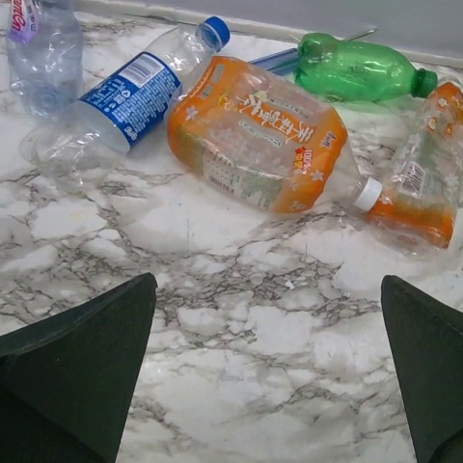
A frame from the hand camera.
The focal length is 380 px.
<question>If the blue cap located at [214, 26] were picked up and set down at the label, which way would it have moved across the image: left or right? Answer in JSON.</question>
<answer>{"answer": "left"}</answer>
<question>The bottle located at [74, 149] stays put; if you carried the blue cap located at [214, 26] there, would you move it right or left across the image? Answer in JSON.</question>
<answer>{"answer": "left"}</answer>
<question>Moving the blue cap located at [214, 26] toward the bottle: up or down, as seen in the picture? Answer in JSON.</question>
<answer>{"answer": "down"}</answer>
